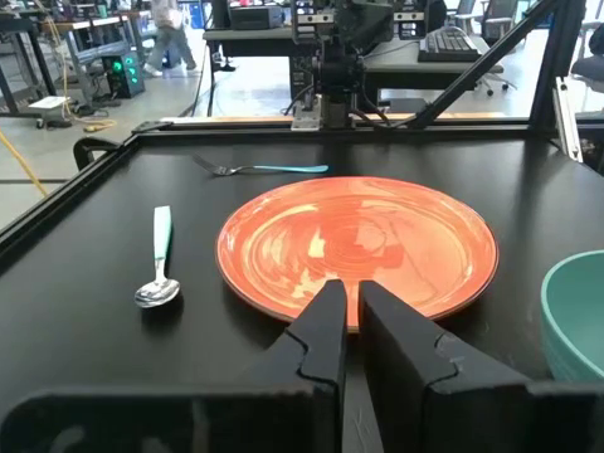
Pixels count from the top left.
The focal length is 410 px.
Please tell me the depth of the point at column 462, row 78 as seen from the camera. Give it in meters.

0.676 m.

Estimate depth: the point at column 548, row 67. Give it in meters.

0.640 m.

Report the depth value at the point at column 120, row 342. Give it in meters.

0.326 m.

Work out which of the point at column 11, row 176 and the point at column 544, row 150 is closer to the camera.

The point at column 544, row 150.

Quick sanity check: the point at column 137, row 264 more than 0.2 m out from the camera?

Yes.

